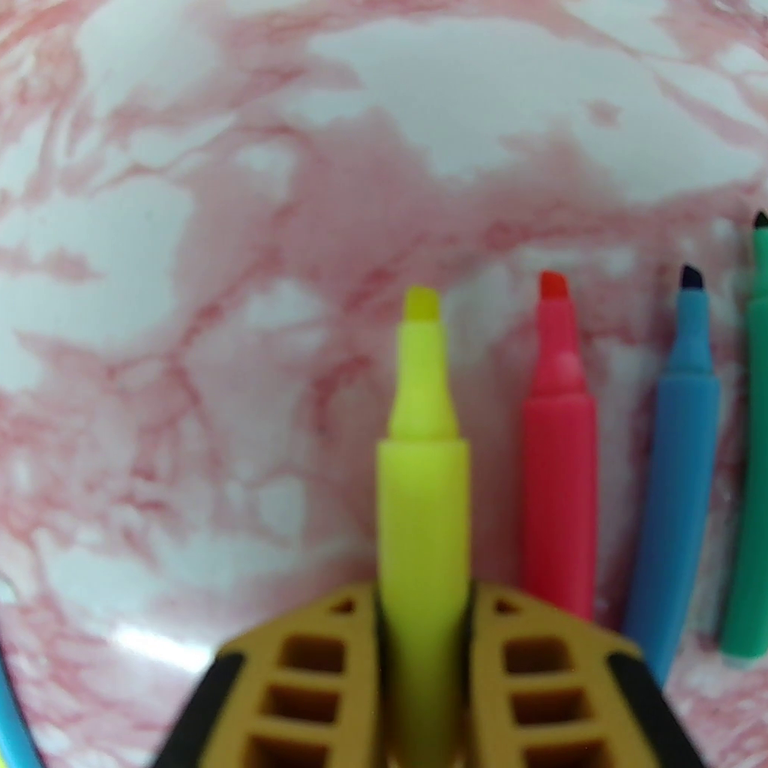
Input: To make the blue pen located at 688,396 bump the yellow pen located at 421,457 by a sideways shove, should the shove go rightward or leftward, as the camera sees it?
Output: leftward
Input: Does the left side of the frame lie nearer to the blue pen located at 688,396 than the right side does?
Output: no
